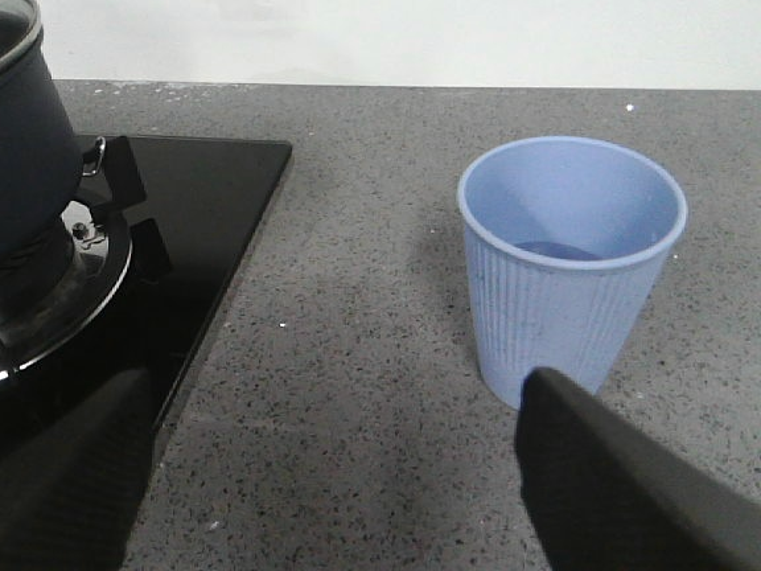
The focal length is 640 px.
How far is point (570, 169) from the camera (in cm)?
28.6
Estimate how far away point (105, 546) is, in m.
0.09
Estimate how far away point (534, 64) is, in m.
0.50
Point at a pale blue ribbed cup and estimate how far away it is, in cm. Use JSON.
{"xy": [574, 220], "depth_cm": 29.2}
